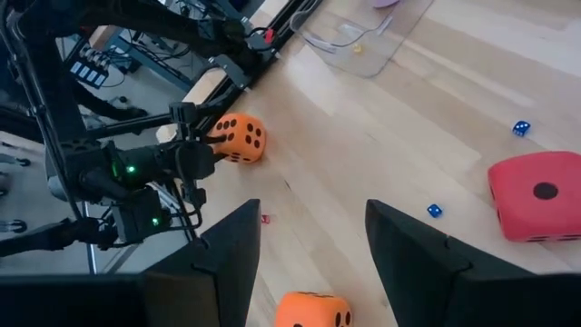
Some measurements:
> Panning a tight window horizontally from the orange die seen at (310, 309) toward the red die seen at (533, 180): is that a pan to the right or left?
right
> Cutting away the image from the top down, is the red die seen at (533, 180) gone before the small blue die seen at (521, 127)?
no
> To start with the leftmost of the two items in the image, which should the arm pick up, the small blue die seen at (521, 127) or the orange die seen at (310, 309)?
the orange die
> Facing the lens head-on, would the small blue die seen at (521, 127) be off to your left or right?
left
